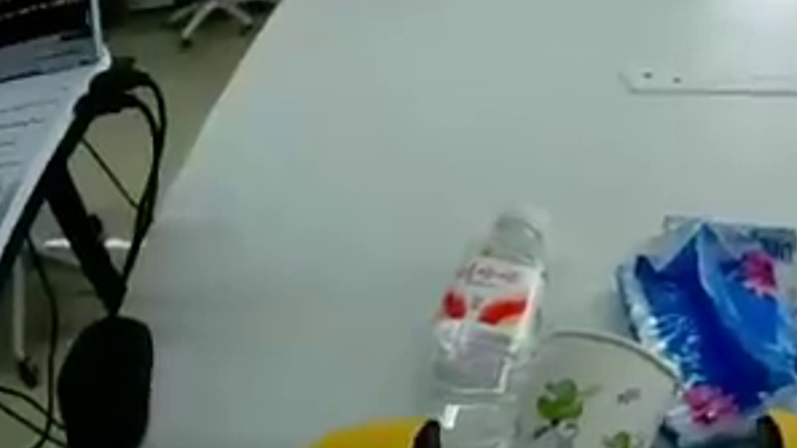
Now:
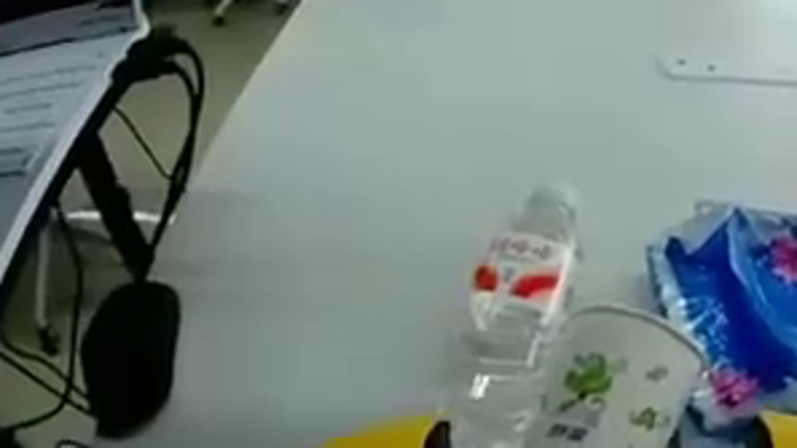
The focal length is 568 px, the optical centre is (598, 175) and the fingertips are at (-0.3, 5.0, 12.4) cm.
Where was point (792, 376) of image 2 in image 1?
[767, 391]
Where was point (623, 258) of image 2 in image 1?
[592, 280]
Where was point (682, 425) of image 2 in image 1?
[657, 445]
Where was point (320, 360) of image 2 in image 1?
[293, 392]
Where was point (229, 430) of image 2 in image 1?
out of view
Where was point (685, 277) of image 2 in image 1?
[655, 296]
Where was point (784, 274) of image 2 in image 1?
[756, 288]
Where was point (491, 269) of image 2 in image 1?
[458, 296]
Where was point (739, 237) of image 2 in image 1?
[708, 252]
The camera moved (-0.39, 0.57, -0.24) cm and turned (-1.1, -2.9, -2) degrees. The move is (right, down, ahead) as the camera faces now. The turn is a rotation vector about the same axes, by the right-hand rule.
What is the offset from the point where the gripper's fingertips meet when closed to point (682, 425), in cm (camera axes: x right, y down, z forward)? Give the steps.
Same point in image 1: (657, 445)
Lens distortion: too large to triangulate
Estimated depth ≈ 27.0 cm
Right of the camera ≈ 4.4 cm
Down from the camera ≈ 12.9 cm
From the fingertips = (right, down, depth) - fingertips = (4.4, 12.9, 27.0) - (-0.3, 5.0, 12.4) = (4.7, 7.9, 14.6) cm
Between the fingers? no
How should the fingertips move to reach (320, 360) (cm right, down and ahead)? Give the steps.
Same point in image 1: (293, 392)
Lens distortion: too large to triangulate
Estimated depth ≈ 27.8 cm
Right of the camera ≈ -15.5 cm
Down from the camera ≈ 10.4 cm
From the fingertips = (right, down, depth) - fingertips = (-15.5, 10.4, 27.8) - (-0.3, 5.0, 12.4) = (-15.2, 5.4, 15.4) cm
Between the fingers? no
